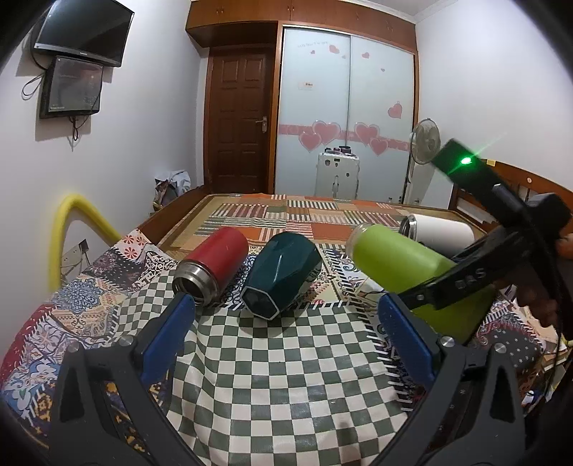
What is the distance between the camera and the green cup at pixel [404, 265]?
0.190 m.
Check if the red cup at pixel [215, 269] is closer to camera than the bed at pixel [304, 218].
Yes.
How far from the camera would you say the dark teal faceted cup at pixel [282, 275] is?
0.207 m.
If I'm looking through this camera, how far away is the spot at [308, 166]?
2.135 m.
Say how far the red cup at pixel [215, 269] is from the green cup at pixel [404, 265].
0.193 m.
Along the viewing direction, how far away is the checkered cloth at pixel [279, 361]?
0.170 m.
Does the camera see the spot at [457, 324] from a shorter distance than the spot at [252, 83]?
Yes.
